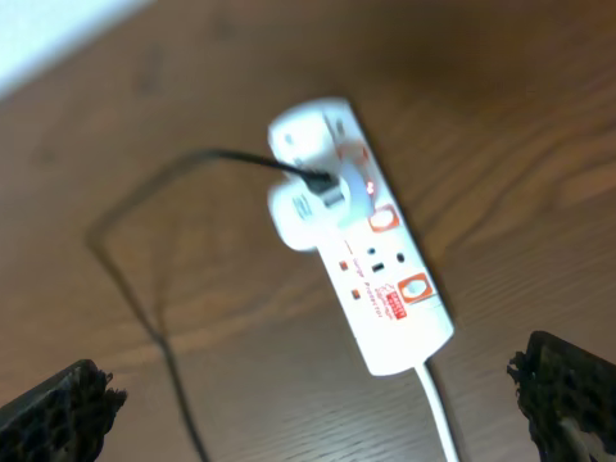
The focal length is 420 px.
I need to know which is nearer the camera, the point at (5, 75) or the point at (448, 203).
the point at (448, 203)
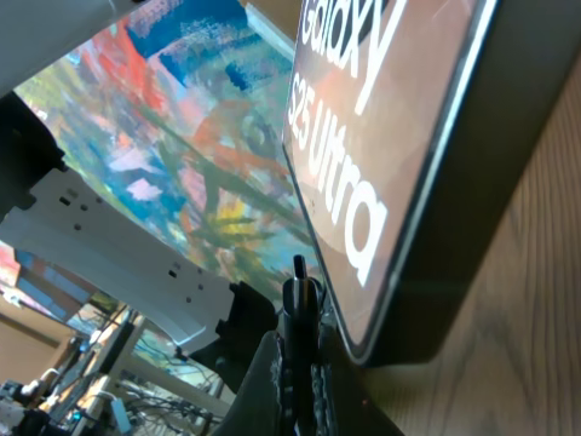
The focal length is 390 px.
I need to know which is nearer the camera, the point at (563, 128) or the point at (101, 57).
the point at (563, 128)
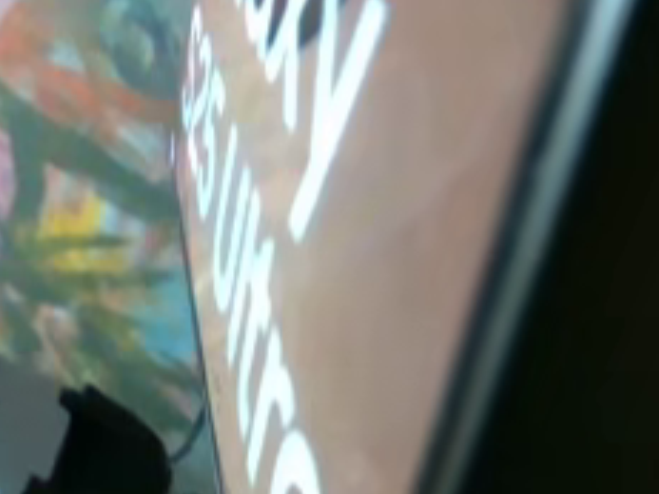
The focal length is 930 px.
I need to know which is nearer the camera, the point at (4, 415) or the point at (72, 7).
the point at (4, 415)
